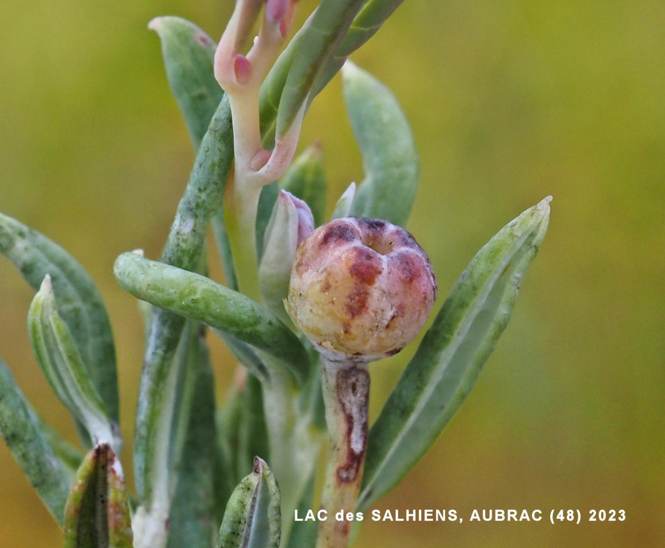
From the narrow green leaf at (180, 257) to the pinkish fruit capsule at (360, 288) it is 0.009 metres.
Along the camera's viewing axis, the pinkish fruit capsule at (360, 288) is 0.039 metres out.
